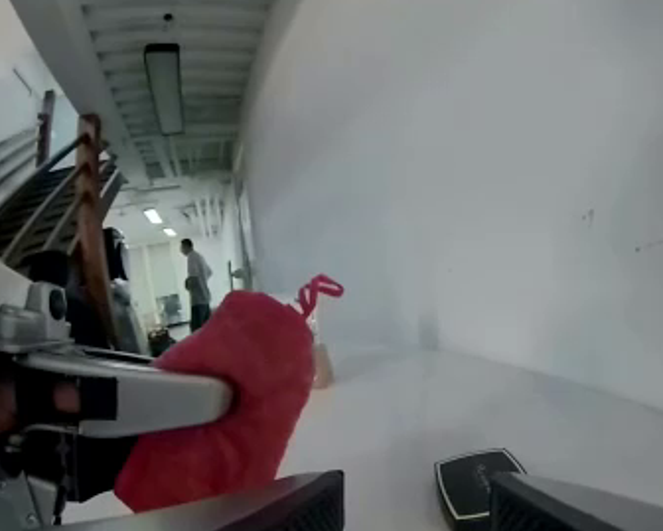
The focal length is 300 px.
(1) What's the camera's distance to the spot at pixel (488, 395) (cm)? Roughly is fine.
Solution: 31 cm
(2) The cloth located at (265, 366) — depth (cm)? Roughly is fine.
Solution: 16 cm
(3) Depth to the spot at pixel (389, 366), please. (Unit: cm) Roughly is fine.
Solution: 50 cm
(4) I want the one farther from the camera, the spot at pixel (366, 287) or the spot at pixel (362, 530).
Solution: The spot at pixel (366, 287)
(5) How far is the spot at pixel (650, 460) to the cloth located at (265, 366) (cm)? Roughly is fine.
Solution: 32 cm
